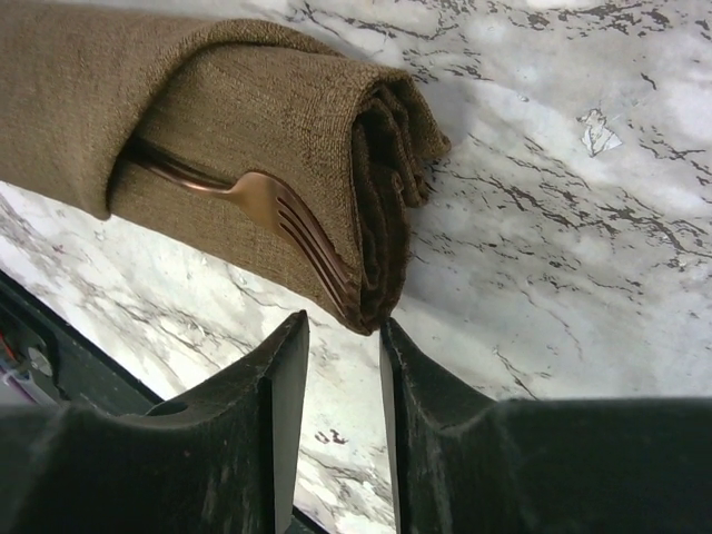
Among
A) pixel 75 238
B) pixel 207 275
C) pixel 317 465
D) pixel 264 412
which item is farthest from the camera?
pixel 75 238

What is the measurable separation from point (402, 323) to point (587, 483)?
0.14m

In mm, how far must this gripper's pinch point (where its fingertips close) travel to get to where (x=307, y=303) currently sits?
47

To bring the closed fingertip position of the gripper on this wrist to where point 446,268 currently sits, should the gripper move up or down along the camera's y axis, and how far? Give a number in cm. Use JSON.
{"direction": "up", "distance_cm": 2.0}

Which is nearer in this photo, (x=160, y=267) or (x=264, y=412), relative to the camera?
(x=264, y=412)

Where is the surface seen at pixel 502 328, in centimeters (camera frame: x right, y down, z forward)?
(5.0, 2.0, 15.1)

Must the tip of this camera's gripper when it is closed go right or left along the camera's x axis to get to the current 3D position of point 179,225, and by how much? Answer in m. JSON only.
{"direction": "left", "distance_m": 0.067}

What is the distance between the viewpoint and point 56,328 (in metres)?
0.36

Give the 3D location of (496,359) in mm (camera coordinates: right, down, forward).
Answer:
(50, 33, 158)

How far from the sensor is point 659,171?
0.358 ft

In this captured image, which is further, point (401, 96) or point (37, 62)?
point (37, 62)

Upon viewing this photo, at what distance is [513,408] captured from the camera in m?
0.03

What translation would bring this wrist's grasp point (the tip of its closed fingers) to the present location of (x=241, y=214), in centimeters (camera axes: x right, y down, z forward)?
(-3.5, -3.9, 0.4)

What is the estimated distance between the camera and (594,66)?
0.11 meters

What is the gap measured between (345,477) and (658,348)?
17.4 centimetres

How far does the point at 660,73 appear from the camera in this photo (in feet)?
0.33

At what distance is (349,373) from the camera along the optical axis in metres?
0.20

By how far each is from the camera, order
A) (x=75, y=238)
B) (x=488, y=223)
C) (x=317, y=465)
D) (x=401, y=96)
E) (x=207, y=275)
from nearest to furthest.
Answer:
(x=401, y=96)
(x=488, y=223)
(x=207, y=275)
(x=317, y=465)
(x=75, y=238)

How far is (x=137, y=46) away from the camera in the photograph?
0.13 meters

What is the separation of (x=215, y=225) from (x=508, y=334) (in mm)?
115

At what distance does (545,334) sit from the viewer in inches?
5.68

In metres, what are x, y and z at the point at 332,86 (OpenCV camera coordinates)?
(-0.007, -0.045, 0.107)

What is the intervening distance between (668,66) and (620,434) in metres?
0.10

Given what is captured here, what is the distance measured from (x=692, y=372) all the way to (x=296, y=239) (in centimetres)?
12.6

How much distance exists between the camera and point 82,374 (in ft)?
1.20

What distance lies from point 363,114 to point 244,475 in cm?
8.8

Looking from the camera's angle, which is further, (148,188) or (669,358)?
(148,188)
